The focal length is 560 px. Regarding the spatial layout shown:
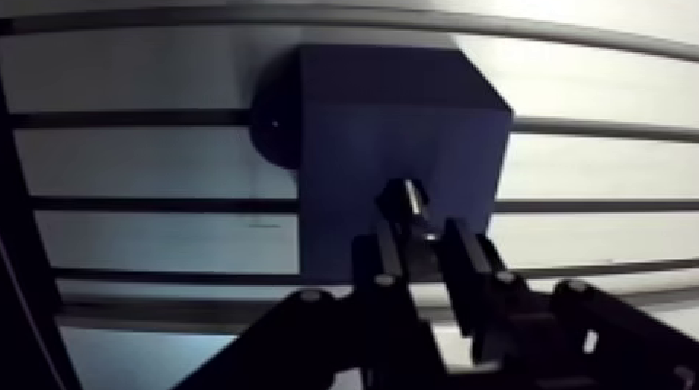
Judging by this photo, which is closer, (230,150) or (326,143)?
(326,143)

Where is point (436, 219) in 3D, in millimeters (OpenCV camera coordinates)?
(33, 9, 213)

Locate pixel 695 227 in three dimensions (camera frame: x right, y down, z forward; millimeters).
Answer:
(237, 23, 329)

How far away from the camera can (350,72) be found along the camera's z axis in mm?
215

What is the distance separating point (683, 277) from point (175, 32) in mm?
370

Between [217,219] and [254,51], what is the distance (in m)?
0.094

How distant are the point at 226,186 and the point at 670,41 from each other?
254mm

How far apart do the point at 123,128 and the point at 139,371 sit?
169 millimetres

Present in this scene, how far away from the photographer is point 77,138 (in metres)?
0.256

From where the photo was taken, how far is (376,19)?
0.247 m

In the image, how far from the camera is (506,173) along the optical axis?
0.950ft

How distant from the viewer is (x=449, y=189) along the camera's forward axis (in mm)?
207

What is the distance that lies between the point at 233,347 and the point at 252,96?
162 millimetres

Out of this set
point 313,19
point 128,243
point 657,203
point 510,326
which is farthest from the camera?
point 657,203

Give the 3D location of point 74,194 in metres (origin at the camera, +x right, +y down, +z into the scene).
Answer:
(-0.145, 0.000, 0.272)

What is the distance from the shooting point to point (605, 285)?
347 millimetres

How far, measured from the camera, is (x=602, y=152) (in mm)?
289

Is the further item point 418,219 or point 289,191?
point 289,191

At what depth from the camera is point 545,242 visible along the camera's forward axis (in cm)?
32.0

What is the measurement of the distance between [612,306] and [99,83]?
9.11 inches

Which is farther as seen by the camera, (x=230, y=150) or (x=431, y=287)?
(x=431, y=287)

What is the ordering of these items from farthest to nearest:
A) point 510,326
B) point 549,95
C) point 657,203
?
1. point 657,203
2. point 549,95
3. point 510,326

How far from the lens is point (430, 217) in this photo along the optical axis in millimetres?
212
